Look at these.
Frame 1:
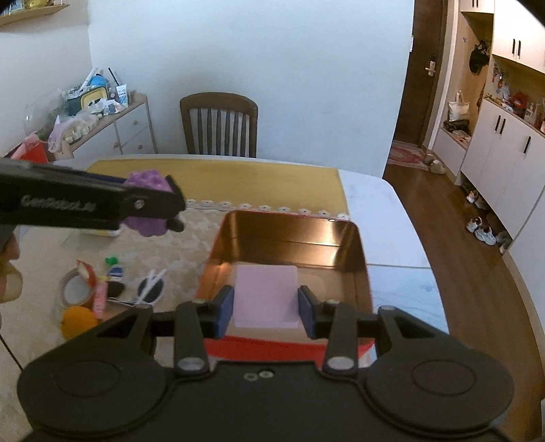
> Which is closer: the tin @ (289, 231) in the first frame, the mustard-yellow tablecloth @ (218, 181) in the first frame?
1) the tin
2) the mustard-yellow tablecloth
1
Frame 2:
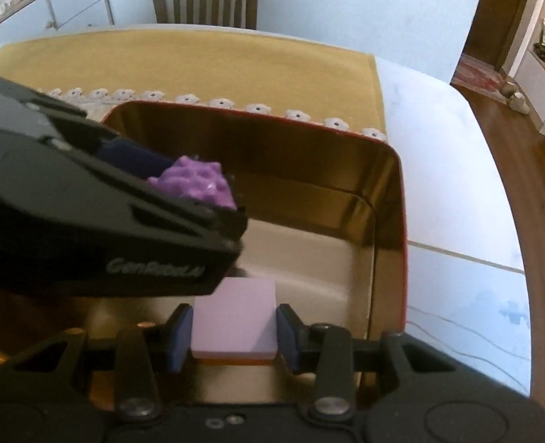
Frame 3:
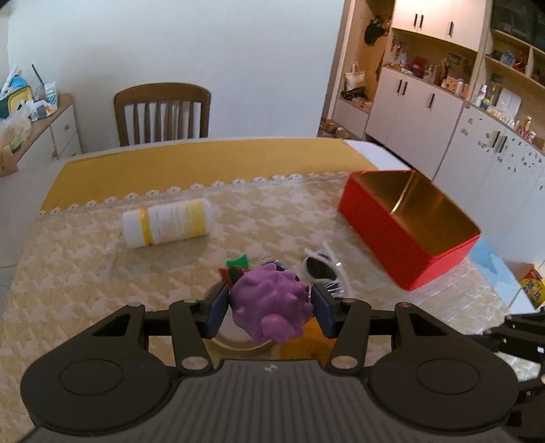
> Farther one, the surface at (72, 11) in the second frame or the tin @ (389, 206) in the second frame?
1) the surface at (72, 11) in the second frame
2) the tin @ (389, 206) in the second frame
1
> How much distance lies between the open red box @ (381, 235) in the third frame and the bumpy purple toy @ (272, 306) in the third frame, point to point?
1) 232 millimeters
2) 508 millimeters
1
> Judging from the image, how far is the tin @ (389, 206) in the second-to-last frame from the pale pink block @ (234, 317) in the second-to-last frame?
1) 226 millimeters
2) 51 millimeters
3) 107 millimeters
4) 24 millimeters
3
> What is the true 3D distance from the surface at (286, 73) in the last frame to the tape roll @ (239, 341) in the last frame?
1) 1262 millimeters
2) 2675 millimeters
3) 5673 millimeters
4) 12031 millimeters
1
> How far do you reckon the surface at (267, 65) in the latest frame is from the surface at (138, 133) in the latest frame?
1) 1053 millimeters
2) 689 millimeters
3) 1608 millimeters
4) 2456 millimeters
2
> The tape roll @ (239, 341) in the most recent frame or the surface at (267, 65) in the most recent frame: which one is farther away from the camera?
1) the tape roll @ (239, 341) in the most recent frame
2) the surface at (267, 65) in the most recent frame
2
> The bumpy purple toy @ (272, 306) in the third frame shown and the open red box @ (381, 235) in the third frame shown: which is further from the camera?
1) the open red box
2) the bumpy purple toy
1
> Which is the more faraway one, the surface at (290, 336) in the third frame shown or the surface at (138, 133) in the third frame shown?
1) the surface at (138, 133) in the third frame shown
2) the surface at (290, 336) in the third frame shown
1
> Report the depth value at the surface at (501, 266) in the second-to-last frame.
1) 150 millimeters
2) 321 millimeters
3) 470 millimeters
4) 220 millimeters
4
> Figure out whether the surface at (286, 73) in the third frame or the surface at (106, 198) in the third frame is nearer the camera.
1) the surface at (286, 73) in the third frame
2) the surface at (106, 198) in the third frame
2
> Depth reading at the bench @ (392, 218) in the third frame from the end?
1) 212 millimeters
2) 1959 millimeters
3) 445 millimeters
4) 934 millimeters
3
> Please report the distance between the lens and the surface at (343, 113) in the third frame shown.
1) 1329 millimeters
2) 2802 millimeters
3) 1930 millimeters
2
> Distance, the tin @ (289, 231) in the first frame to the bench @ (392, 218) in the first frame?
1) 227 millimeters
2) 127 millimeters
1
